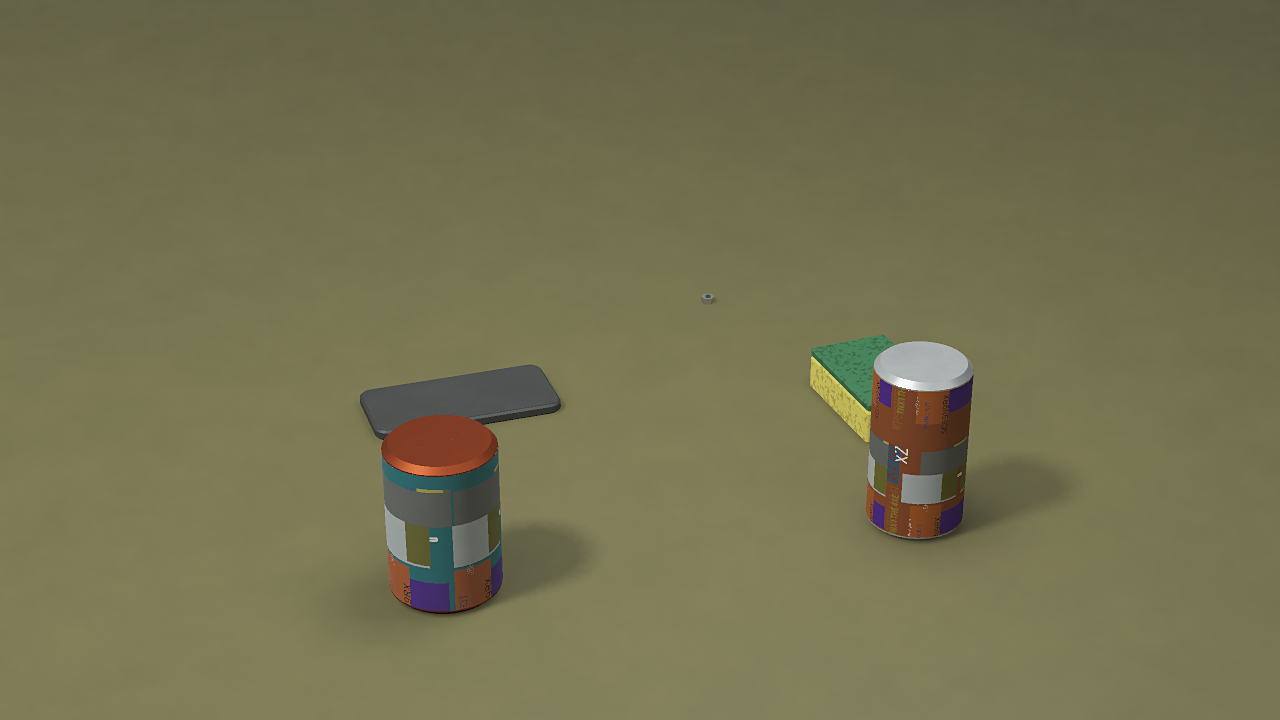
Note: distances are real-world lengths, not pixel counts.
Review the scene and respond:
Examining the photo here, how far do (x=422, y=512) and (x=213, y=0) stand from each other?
4.091ft

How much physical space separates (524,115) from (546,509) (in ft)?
2.392

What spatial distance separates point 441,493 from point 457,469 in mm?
18

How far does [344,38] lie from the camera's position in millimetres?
2406

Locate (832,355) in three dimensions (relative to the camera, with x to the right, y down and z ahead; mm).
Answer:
(144, -3, 1702)

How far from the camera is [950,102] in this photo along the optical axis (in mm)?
2243

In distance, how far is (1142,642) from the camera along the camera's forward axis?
4.695 ft

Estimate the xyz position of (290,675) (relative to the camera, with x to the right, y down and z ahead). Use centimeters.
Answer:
(-21.6, 19.5, 140.1)

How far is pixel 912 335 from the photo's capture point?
1.802m

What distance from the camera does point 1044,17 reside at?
8.079 ft

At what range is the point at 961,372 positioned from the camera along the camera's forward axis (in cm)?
149.1

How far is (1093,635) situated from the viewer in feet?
4.717

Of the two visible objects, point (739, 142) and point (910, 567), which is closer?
point (910, 567)

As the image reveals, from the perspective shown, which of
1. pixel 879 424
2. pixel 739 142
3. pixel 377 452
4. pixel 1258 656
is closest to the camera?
pixel 1258 656

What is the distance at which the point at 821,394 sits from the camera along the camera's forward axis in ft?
5.605

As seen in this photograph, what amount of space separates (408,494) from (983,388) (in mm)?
513

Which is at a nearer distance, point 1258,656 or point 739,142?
point 1258,656

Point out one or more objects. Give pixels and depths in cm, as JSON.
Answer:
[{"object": "phone", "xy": [463, 398], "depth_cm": 169.5}]
